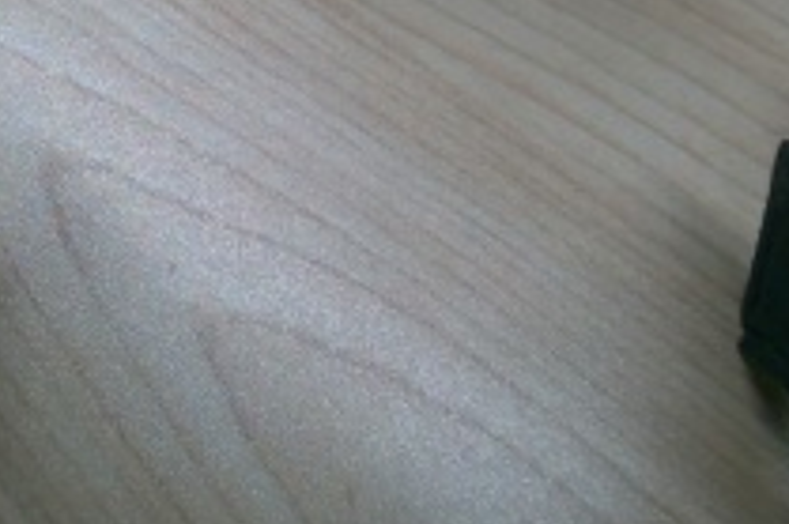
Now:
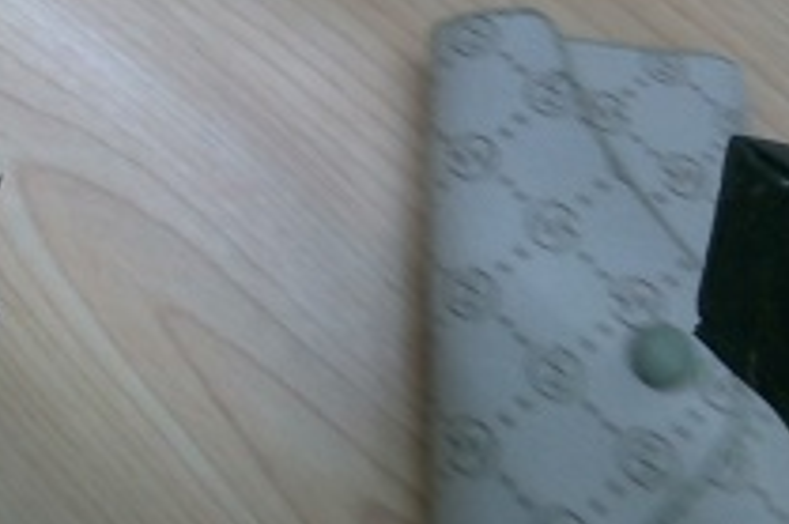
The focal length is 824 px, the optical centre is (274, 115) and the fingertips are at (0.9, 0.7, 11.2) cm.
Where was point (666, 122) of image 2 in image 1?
out of view
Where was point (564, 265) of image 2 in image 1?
out of view
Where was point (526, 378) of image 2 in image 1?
out of view
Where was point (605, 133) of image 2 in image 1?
out of view
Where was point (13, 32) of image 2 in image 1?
[169, 96]
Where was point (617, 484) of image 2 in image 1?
out of view
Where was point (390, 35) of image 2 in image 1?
[761, 70]
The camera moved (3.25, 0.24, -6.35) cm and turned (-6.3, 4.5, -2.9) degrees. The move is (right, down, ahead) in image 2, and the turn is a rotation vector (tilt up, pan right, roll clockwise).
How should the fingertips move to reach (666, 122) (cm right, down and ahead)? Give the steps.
Match in image 1: out of view, so can't triangulate
Estimated depth ≈ 15.4 cm
Right of the camera = (x - centre x) * depth / focal length = (666 - 274) * 15.4 / 824 = 7.3 cm
Down from the camera = (y - centre y) * depth / focal length = (122 - 115) * 15.4 / 824 = 0.1 cm
Offset = (right, down, depth) - fingertips = (7.3, 0.1, 15.4) - (0.9, 0.7, 11.2) = (6.4, -0.6, 4.2) cm
Would closing now pinch that exact spot? no
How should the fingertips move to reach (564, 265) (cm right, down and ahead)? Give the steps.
Match in image 1: out of view, so can't triangulate
Estimated depth ≈ 13.5 cm
Right of the camera = (x - centre x) * depth / focal length = (564 - 274) * 13.5 / 824 = 4.8 cm
Down from the camera = (y - centre y) * depth / focal length = (265 - 115) * 13.5 / 824 = 2.5 cm
Offset = (right, down, depth) - fingertips = (4.8, 2.5, 13.5) - (0.9, 0.7, 11.2) = (3.9, 1.8, 2.3) cm
Would closing now pinch that exact spot? no
